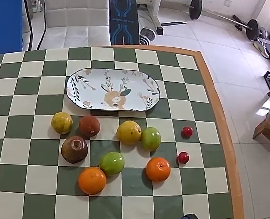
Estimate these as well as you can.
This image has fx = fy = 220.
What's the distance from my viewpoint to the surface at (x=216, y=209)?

Roughly 535 mm.

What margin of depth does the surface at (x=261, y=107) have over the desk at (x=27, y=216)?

1499 mm more distance.

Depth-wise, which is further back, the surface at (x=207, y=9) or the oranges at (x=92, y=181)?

The surface at (x=207, y=9) is more distant.

